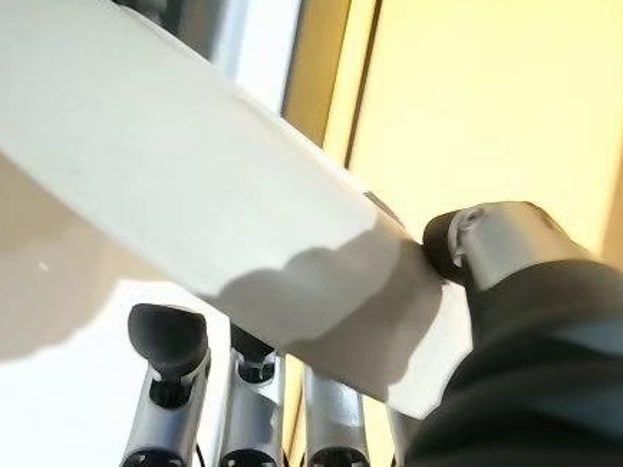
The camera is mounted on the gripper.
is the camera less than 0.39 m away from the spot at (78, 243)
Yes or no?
Yes
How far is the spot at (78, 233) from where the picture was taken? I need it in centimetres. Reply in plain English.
In this image, the depth of the spot at (78, 233) is roughly 22.8 cm.
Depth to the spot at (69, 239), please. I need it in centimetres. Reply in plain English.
The estimated depth of the spot at (69, 239) from the camera is 22.3 cm.
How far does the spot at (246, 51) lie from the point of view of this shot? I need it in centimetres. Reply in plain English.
The camera sees the spot at (246, 51) at a depth of 34.8 cm.
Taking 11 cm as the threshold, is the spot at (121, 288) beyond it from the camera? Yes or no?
Yes
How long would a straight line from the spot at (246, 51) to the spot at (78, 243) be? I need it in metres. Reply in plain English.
distance from the spot at (246, 51) to the spot at (78, 243) is roughly 0.201 m
